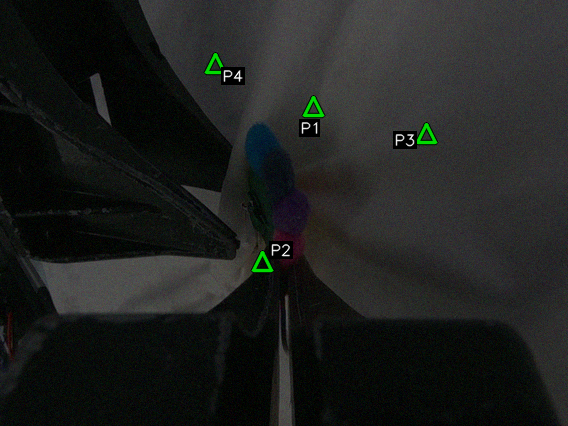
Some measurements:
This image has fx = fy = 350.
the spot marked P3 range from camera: 13.1 centimetres.
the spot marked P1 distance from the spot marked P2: 8.0 centimetres.
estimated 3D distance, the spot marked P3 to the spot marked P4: 13.3 centimetres.
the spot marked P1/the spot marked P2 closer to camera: The spot marked P2.
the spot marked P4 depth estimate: 20.3 centimetres.
